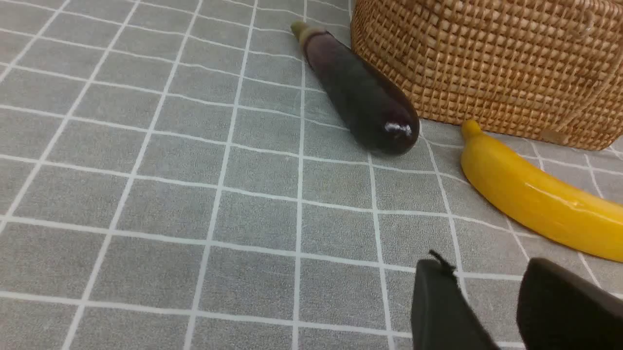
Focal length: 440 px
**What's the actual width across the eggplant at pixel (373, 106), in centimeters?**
4.0 centimeters

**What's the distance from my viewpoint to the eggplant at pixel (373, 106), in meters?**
0.293 meters

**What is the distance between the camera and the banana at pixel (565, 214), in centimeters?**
28.1 centimeters

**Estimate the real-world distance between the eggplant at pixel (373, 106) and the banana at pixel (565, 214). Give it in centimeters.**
14.1 centimeters

